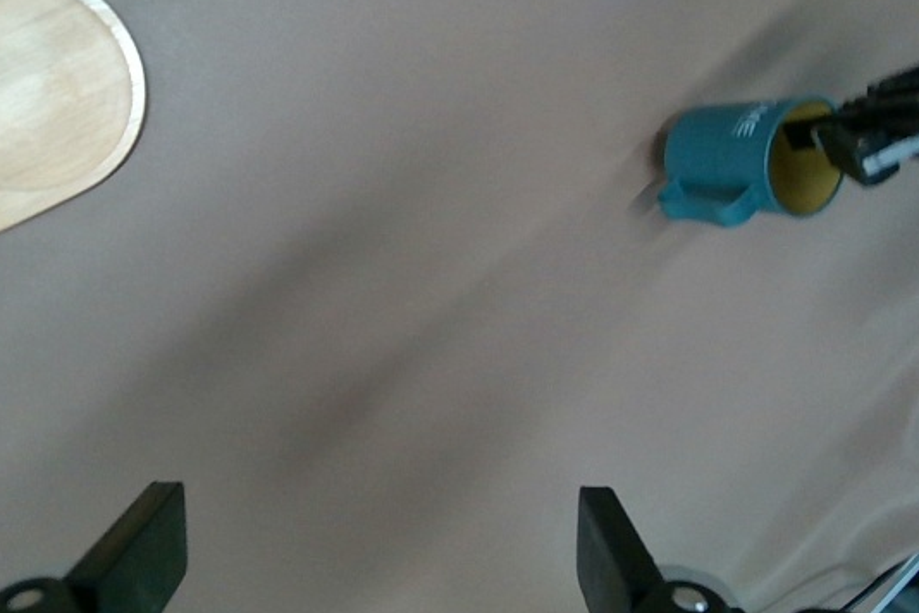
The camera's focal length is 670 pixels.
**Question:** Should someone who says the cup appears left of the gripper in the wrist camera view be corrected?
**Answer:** Yes.

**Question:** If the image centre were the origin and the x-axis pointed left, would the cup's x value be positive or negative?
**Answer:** Negative.

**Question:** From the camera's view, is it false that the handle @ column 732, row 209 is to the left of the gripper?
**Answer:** Yes.

